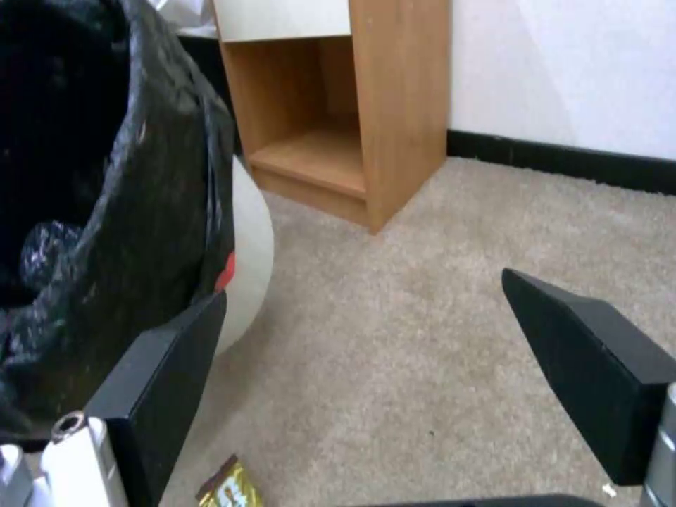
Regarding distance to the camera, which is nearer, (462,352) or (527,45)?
(462,352)

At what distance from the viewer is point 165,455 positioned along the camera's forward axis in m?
0.085

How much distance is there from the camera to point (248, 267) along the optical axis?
348mm

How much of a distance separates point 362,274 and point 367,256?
41 millimetres

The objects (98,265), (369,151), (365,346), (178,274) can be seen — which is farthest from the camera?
(369,151)

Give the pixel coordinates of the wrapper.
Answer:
[229, 485]

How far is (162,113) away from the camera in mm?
239

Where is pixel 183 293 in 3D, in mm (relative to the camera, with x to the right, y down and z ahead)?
(-120, 26, 269)

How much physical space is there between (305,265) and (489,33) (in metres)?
0.515

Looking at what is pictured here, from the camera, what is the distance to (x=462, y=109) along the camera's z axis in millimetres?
798

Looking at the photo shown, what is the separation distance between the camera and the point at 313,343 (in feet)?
1.647

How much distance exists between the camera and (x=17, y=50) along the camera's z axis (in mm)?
311

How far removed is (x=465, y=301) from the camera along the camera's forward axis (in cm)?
51.2

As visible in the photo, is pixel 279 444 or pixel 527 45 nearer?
pixel 279 444

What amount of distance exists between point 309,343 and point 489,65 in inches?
22.75

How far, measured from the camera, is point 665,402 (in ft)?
0.233

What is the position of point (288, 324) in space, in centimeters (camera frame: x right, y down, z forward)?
(-7.6, 8.7, 53.8)
